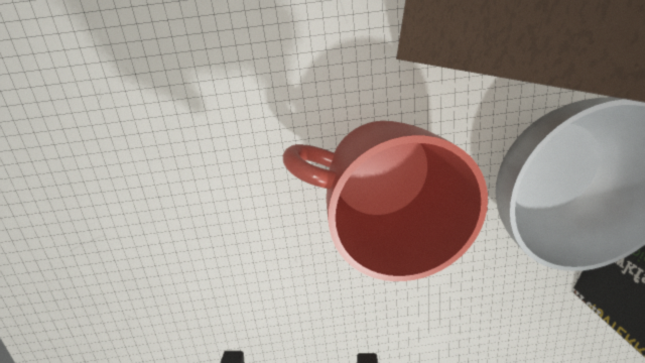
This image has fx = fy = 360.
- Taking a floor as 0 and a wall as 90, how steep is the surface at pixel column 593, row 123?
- 42°.
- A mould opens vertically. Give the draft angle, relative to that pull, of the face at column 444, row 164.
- 6°.
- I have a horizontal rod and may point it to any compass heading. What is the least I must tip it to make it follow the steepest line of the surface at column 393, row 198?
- 0°.
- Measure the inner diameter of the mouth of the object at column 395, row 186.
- 8 centimetres.
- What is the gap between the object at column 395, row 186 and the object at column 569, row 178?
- 3 centimetres.
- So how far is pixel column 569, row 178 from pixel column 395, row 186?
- 13 centimetres.
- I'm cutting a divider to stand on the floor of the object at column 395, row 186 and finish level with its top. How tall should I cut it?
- 6 centimetres.
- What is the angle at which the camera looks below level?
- 68°.
